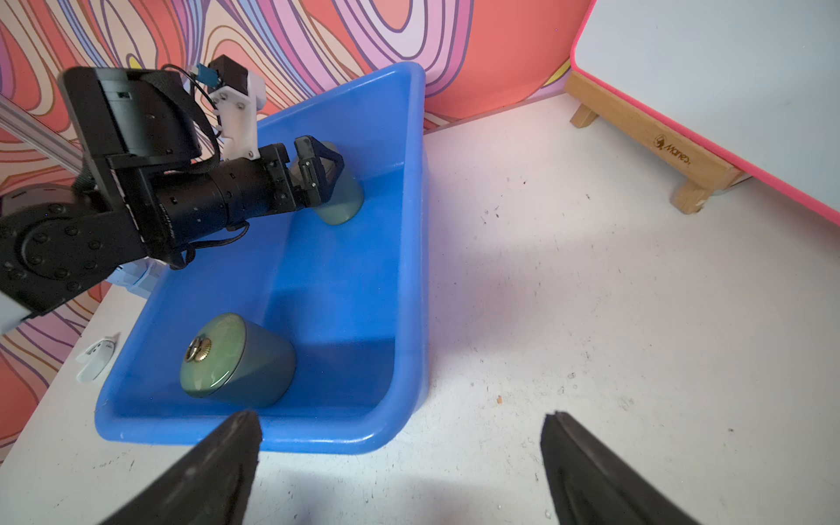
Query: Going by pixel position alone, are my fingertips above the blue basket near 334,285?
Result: No.
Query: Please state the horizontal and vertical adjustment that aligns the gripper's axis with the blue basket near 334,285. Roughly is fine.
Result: 0.10 metres left; 0.12 metres down.
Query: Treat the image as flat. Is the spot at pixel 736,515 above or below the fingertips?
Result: Below.
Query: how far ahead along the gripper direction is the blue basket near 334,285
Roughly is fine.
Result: 0.28 metres.
